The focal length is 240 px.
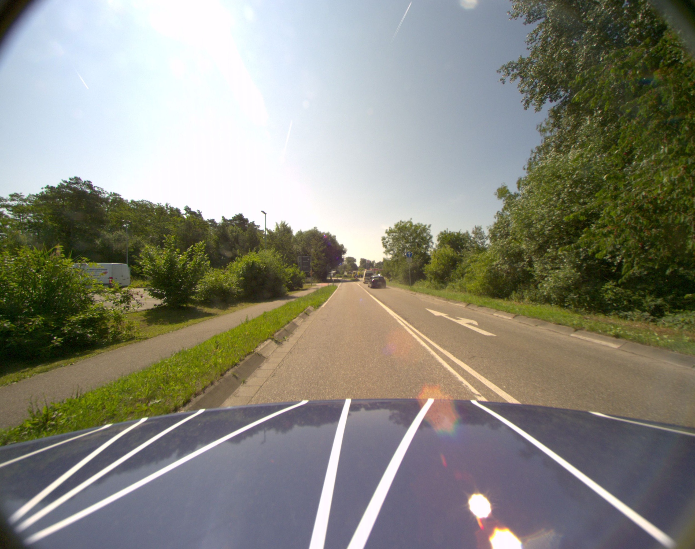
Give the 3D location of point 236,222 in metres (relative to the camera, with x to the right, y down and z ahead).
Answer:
(-31.57, -15.26, 68.35)

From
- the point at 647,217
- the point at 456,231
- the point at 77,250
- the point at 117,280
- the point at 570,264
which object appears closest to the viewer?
the point at 647,217

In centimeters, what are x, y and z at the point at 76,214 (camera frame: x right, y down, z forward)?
(-5011, -1155, 4495)

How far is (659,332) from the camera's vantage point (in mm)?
6529

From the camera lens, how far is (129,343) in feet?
23.4

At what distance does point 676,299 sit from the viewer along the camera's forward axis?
24.8ft

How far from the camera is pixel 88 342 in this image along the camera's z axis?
596cm

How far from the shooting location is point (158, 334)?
828cm

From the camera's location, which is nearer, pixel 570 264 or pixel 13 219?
pixel 570 264

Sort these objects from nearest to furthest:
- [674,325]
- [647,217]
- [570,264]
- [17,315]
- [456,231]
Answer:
[647,217]
[17,315]
[674,325]
[570,264]
[456,231]

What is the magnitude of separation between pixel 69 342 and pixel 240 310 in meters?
7.87

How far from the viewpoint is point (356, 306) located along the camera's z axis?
41.7 ft

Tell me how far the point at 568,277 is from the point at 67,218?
73393 mm

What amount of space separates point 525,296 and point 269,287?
53.2 feet

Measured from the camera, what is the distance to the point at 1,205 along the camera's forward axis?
2098 inches

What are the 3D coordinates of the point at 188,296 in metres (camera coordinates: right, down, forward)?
(-7.71, 0.91, 11.70)

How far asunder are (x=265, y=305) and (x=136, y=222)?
61611 mm

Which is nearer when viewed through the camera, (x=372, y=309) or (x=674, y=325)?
(x=674, y=325)

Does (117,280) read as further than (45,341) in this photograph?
Yes

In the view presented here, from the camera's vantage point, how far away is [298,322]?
8.40 metres

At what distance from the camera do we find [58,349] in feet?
18.4

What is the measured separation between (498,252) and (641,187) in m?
7.06

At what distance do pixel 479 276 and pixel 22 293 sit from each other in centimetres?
1763
